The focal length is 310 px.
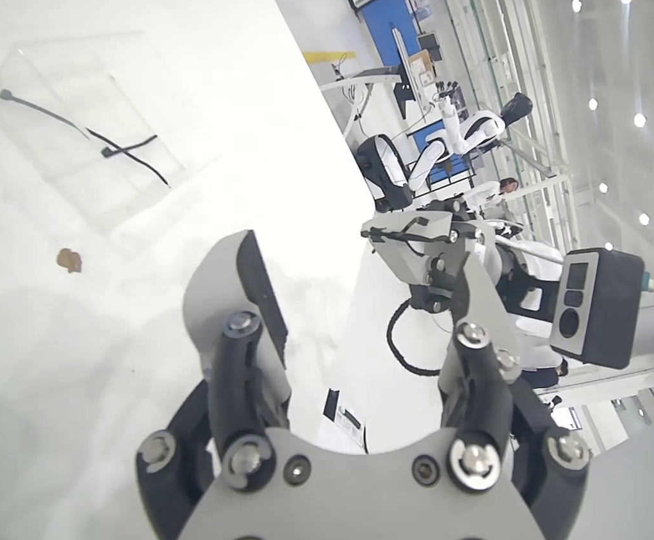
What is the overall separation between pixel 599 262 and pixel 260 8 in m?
0.58

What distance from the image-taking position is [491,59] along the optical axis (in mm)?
4709

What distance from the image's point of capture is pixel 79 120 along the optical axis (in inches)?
7.73

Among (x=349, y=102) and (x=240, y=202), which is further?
(x=349, y=102)

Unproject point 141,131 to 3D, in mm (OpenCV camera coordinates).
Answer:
(-140, -104, 234)

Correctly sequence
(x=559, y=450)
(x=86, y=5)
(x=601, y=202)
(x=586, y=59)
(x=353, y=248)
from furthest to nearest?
(x=601, y=202) → (x=586, y=59) → (x=353, y=248) → (x=86, y=5) → (x=559, y=450)

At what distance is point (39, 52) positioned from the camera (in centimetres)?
18.3

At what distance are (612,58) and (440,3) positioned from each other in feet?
9.12

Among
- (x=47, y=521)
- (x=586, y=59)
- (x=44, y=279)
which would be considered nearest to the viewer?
(x=47, y=521)

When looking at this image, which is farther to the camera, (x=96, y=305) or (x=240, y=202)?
(x=240, y=202)

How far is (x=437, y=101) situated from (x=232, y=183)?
7.709ft

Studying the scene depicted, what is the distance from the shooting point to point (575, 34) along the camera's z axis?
374.8 centimetres

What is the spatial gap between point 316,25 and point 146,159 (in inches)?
151.42

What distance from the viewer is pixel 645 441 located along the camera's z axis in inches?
11.67

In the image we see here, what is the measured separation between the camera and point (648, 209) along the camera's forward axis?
4.00 meters

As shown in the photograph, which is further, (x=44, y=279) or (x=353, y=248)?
(x=353, y=248)

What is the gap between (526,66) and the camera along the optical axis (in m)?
4.49

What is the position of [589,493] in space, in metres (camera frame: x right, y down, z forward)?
(0.296, 0.258, 0.306)

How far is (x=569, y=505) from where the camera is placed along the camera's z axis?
56mm

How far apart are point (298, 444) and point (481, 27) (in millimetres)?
6552

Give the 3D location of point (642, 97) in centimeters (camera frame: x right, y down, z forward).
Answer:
(426.6, -235.2, 333.3)

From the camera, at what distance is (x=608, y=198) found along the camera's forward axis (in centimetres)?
455.2

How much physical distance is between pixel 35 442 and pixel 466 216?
26.5cm
